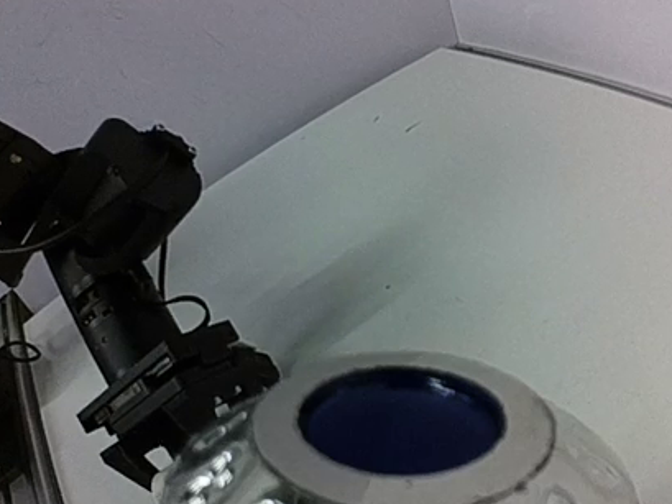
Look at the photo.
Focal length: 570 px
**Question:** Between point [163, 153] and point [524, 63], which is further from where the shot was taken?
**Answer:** Point [524, 63]

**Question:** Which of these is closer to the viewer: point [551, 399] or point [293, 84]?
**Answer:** Point [551, 399]

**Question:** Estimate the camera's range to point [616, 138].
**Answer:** 52 cm

